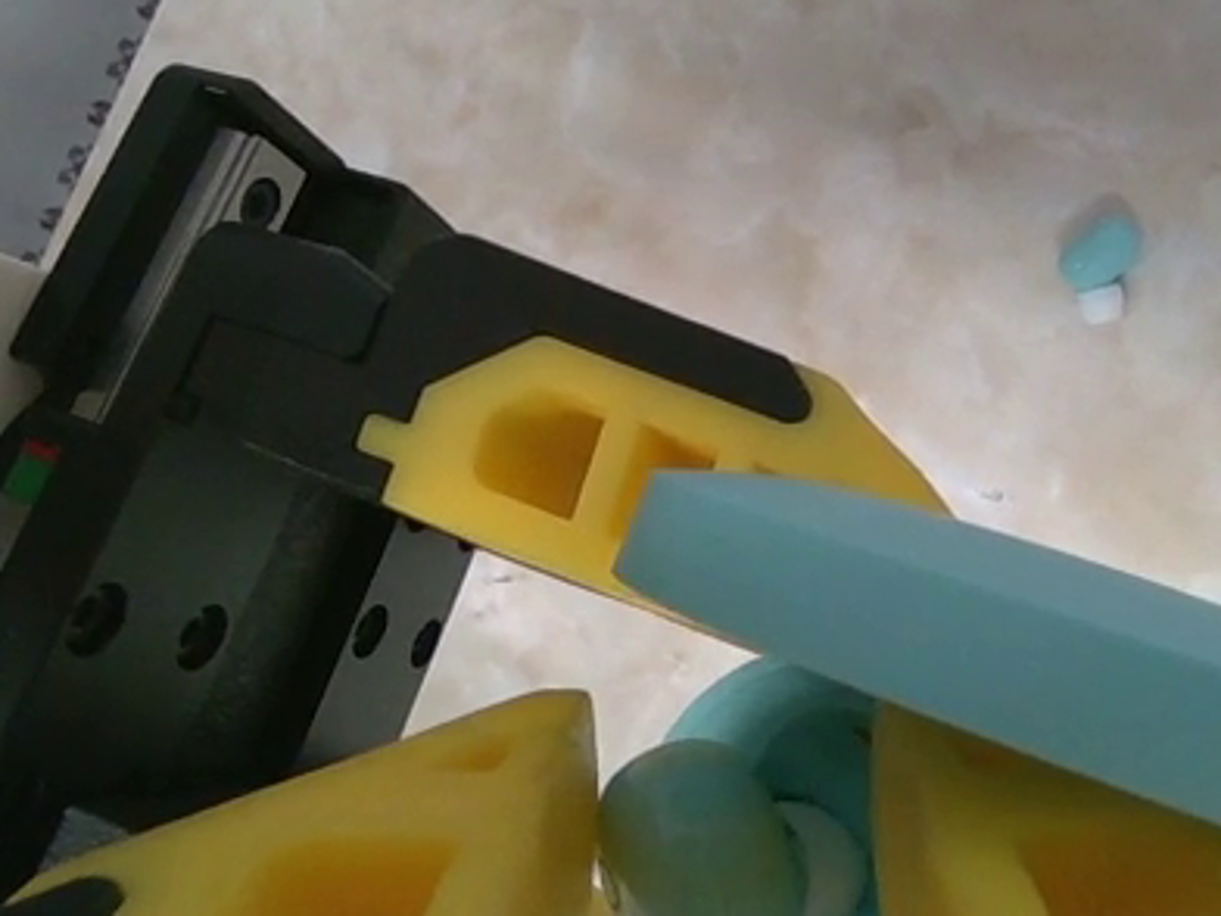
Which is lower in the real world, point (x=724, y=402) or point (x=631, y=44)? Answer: Point (x=631, y=44)
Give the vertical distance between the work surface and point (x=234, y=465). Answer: Roughly 9.3 inches
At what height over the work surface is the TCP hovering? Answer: Roughly 9.1 inches
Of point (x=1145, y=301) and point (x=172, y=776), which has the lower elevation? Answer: Point (x=1145, y=301)
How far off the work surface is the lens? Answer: Roughly 12.6 inches
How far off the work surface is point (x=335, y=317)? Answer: Roughly 9.5 inches
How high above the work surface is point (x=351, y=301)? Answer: Roughly 9.5 inches
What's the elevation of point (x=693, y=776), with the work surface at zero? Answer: Roughly 9.2 inches
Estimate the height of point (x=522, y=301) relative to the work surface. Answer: Roughly 9.1 inches
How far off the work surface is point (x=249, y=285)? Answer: Roughly 9.6 inches
